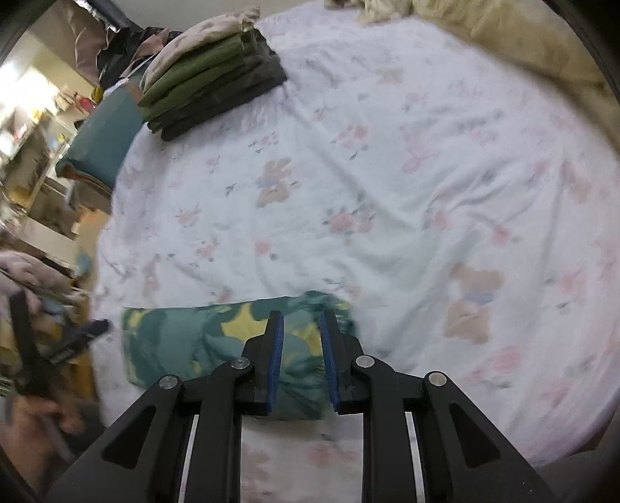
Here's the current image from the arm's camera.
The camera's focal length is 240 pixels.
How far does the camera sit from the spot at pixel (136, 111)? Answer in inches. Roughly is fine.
23 in.

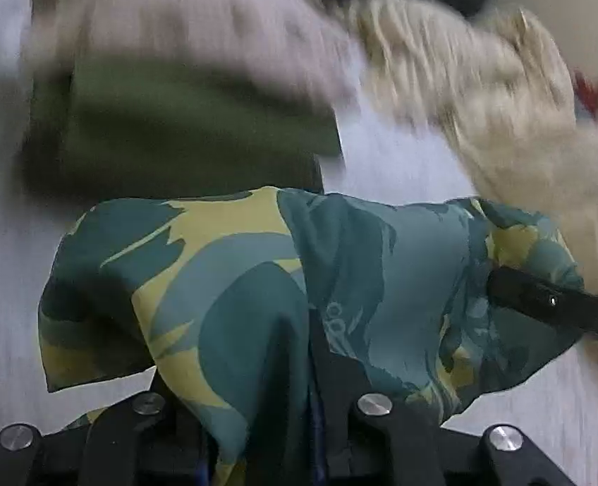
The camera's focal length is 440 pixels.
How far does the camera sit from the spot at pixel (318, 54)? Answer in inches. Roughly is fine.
15 in.

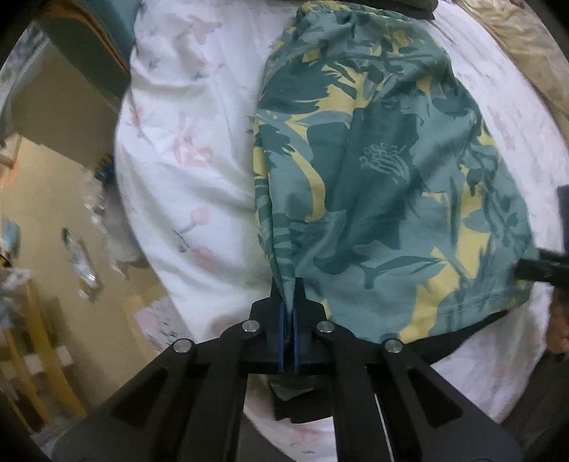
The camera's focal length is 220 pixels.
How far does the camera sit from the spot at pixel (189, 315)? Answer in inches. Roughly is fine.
4 in.

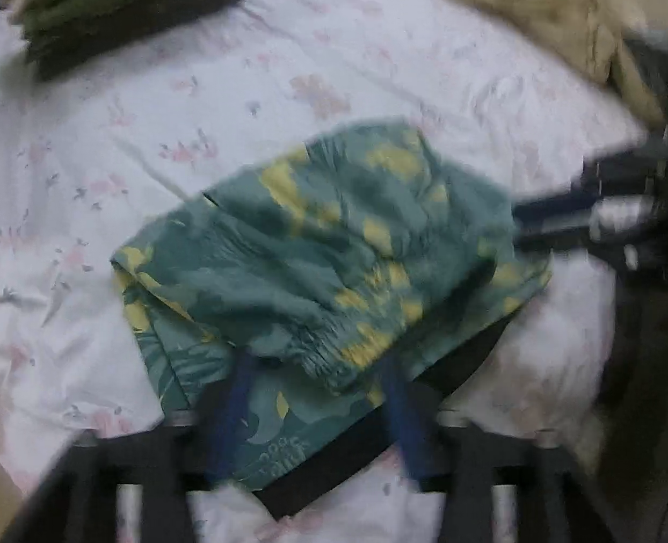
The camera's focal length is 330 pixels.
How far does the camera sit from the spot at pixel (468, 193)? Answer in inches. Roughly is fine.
10 in.

